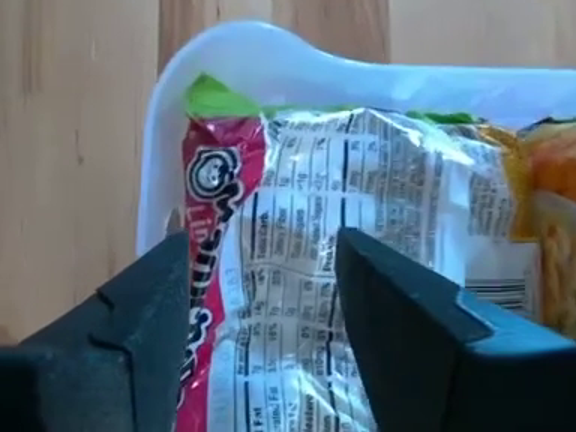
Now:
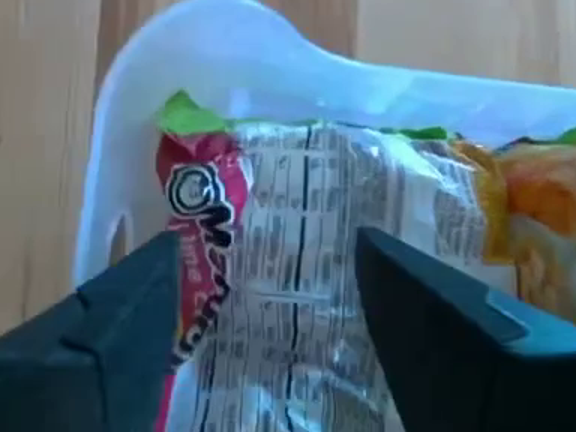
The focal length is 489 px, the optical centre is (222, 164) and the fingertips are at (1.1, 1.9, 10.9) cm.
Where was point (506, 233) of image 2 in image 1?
[531, 211]
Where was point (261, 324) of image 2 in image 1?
[298, 304]
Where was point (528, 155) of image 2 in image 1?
[551, 134]
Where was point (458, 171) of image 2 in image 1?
[488, 153]
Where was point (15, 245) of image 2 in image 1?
[99, 247]
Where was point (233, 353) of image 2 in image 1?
[268, 335]
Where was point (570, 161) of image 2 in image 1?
out of view
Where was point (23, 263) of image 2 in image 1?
[107, 260]
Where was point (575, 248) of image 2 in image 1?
out of view
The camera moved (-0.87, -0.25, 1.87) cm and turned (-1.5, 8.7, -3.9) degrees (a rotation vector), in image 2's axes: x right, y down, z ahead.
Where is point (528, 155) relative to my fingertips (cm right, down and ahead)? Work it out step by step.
In image 1: (551, 134)
Lens distortion: small
With the camera's turn undone = (551, 134) rotated by (1.5, -8.7, 3.9) degrees = (454, 142)
Shift in x = 454 - 528 = -74 px
Pixels from centre = 454 - 222 = 232 px
Depth = (focal length × move right - pixels from centre × move ahead) / shift = (489 × (-0.87) - 232 × 1.87) / (-74) = (-425.43 - 433.84) / (-74) = -859.27 / (-74) = 11.6 cm
Right of the camera = (x - centre x) × depth / focal length = (528 - 222) × 11.6 / 489 = 7.3 cm
Down from the camera = (y - centre y) × depth / focal length = (155 - 164) × 11.6 / 489 = -0.2 cm
Offset = (right, down, depth) - fingertips = (7.3, -0.2, 11.6) - (1.1, 1.9, 10.9) = (6.2, -2.1, 0.7) cm
Would the fingertips close on that exact spot? no
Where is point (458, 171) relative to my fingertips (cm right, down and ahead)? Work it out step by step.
In image 1: (488, 153)
Lens distortion: small
With the camera's turn undone = (488, 153) rotated by (1.5, -8.7, 3.9) degrees = (399, 156)
Shift in x = 399 - 458 = -59 px
Pixels from centre = 399 - 222 = 177 px
Depth = (focal length × move right - pixels from centre × move ahead) / shift = (489 × (-0.87) - 177 × 1.87) / (-59) = (-425.43 - 330.99) / (-59) = -756.42 / (-59) = 12.8 cm
Right of the camera = (x - centre x) × depth / focal length = (458 - 222) × 12.8 / 489 = 6.2 cm
Down from the camera = (y - centre y) × depth / focal length = (171 - 164) × 12.8 / 489 = 0.2 cm
Offset = (right, down, depth) - fingertips = (6.2, 0.2, 12.8) - (1.1, 1.9, 10.9) = (5.1, -1.7, 1.9) cm
Would the fingertips close on that exact spot? no
